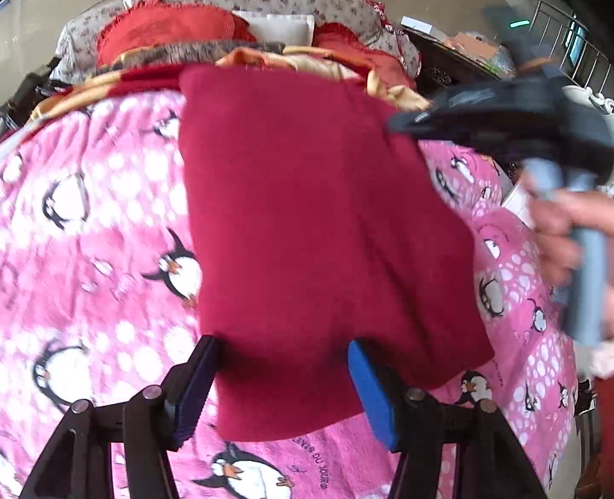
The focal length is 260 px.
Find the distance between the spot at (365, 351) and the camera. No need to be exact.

10cm

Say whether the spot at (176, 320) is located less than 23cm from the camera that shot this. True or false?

True

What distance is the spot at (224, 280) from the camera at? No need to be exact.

13cm

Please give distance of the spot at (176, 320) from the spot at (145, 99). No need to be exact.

23cm

